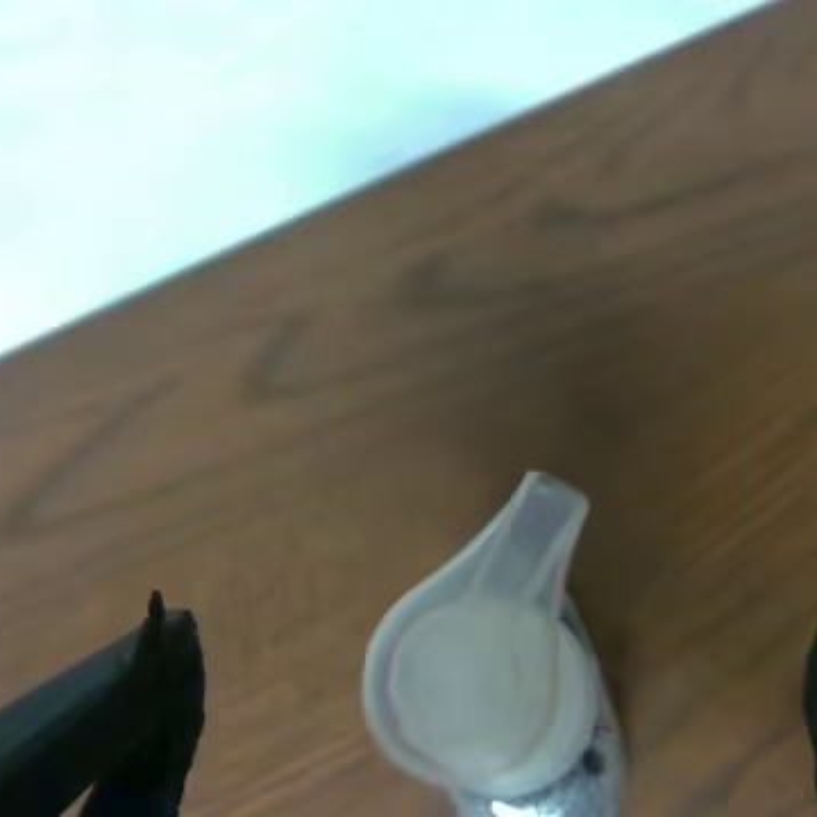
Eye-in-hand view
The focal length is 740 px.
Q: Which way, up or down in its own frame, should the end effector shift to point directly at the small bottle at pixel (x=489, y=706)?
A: Down
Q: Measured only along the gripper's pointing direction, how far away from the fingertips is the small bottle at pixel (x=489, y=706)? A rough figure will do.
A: About 3 centimetres
